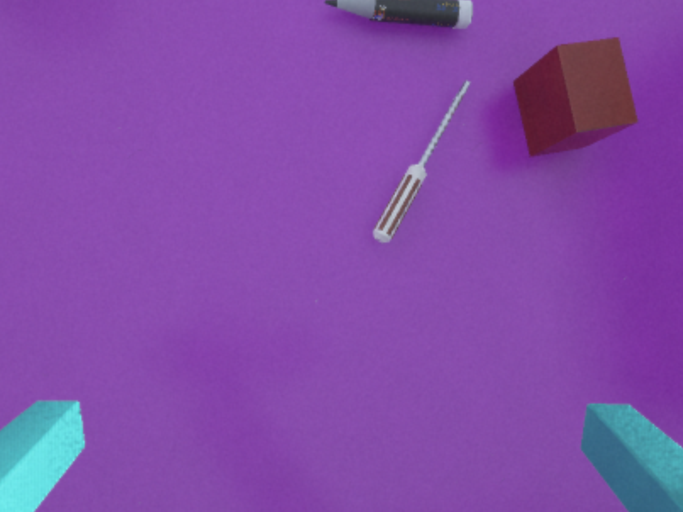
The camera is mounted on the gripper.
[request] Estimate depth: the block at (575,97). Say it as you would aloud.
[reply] thirteen inches
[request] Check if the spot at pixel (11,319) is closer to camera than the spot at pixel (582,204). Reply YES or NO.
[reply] YES
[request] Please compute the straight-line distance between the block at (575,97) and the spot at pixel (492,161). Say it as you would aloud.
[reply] three inches
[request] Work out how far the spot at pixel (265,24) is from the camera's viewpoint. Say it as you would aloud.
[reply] fourteen inches
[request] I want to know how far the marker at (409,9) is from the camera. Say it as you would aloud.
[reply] fourteen inches
